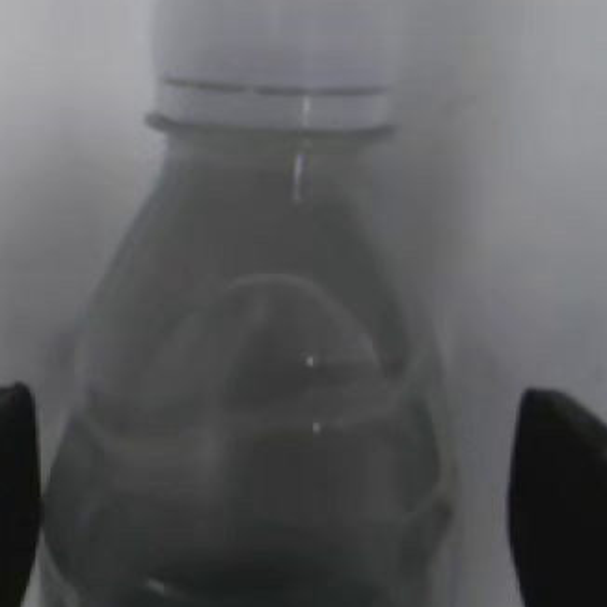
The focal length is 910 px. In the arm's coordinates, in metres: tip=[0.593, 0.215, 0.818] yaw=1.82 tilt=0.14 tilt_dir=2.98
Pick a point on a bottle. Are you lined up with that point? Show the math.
Bottle: pixel (246, 524)
Going straight down, the gripper lands at: (259, 373)
Offset right in the image ≈ -0.002 m
Offset up in the image ≈ -0.024 m
Image right, in the arm's axes = (cos(yaw), sin(yaw)) = (cos(1.82), sin(1.82)) = (-0.247, 0.969)
Image up, in the arm's axes = (-sin(yaw), cos(yaw)) = (-0.969, -0.247)
Move = offset right × image right + offset up × image up = -0.002 × (-0.247, 0.969) + (-0.024) × (-0.969, -0.247) = (0.024, 0.004) m
New position = tip + move = (0.593, 0.215) + (0.024, 0.004) = (0.617, 0.219) m
Length of the move = √(0.024² + 0.004²) = 0.024 m
Lined up (within 0.02 m)? 0.024 ≥ 0.02, so no
